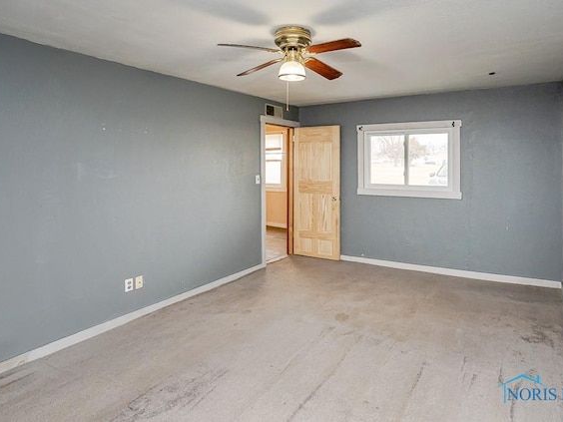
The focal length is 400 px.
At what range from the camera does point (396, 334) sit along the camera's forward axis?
3335 mm

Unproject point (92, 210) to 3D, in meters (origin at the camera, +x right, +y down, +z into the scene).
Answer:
(-1.58, -0.01, 3.38)

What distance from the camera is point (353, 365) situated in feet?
9.27

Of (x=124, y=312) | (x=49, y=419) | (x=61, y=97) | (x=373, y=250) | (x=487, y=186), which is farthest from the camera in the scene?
(x=373, y=250)

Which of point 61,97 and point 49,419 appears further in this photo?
point 61,97

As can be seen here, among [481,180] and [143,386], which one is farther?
[481,180]

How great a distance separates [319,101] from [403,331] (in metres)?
3.51

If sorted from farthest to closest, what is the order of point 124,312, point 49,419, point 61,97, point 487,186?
1. point 487,186
2. point 124,312
3. point 61,97
4. point 49,419

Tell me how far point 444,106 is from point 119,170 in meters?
3.91

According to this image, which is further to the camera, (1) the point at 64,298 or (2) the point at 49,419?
(1) the point at 64,298

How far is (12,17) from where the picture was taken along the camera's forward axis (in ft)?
8.15

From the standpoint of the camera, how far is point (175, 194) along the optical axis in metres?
4.19

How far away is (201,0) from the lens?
2.26m

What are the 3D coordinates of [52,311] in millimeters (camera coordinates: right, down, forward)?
(-1759, 775, 3116)

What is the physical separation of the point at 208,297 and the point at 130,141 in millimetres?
1798

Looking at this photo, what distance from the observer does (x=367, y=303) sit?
13.4 feet

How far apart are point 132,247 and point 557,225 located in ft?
15.0

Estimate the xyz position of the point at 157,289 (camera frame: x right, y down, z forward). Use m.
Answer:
(-1.23, 0.78, 4.01)

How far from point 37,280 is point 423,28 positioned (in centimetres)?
329

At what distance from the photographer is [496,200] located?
4.79m

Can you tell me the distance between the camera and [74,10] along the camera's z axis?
2400 millimetres

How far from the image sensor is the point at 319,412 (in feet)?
7.50

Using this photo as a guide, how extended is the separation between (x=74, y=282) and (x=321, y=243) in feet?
11.8
